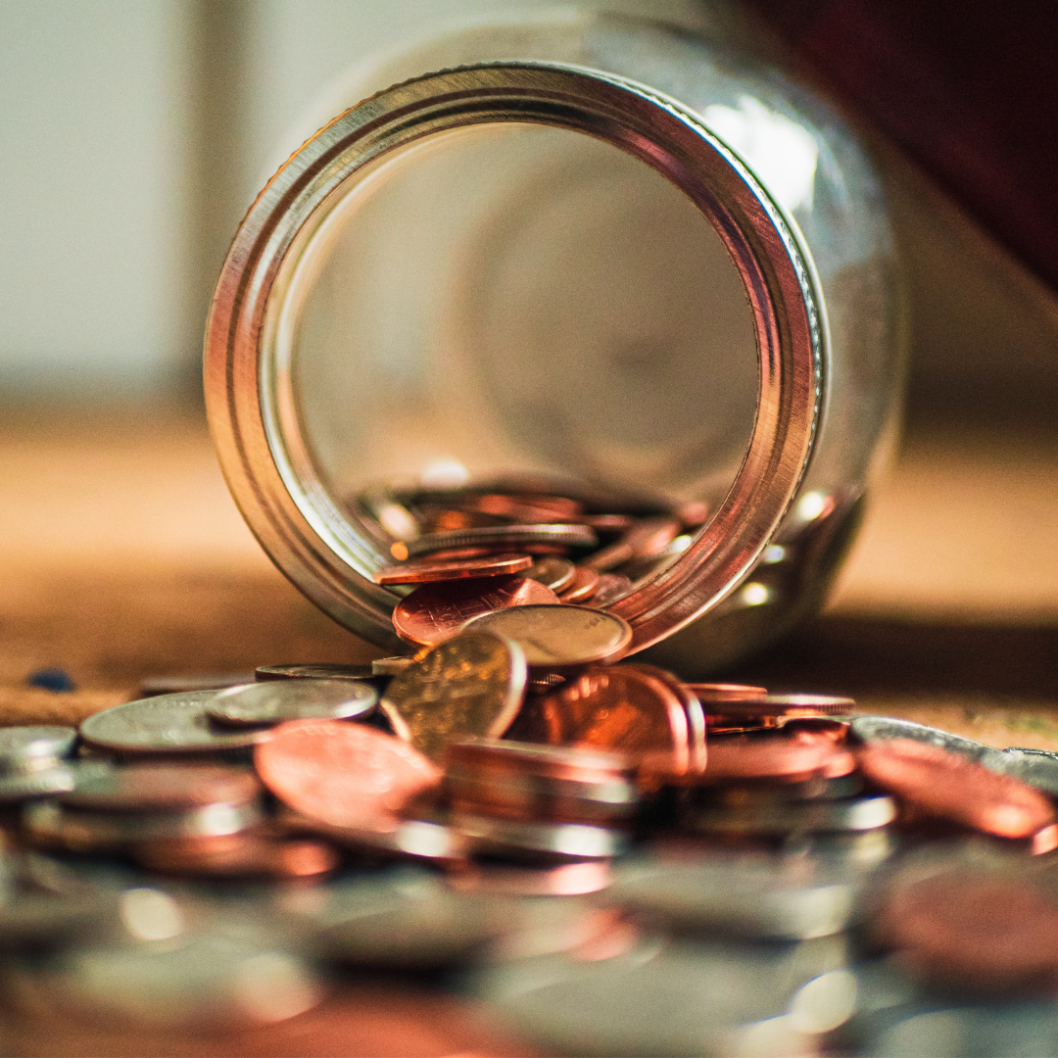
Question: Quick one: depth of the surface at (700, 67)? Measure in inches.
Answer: The camera is 10.2 in from the surface at (700, 67).

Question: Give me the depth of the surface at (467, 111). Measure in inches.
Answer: About 8.5 in.

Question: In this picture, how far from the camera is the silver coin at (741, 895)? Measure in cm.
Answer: Close to 16.1 cm.

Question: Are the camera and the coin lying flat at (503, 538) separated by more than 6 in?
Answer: Yes

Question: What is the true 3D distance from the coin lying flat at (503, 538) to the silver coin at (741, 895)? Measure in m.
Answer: That's roughly 0.067 m.

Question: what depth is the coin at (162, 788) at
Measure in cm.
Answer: Looks like 17.1 cm.

